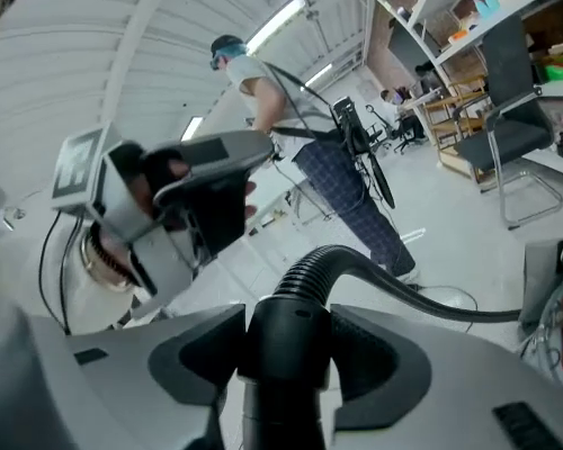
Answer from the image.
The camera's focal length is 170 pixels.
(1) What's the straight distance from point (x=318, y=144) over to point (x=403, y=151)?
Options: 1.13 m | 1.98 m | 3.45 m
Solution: 3.45 m
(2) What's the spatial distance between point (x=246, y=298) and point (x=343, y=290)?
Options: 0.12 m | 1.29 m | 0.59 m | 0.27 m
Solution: 1.29 m
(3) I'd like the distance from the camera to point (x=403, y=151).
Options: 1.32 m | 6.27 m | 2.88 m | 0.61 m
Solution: 2.88 m
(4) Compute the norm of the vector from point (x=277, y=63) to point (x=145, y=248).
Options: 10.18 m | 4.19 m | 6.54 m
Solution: 4.19 m
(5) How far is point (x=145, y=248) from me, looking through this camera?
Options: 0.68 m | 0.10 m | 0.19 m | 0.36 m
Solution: 0.10 m
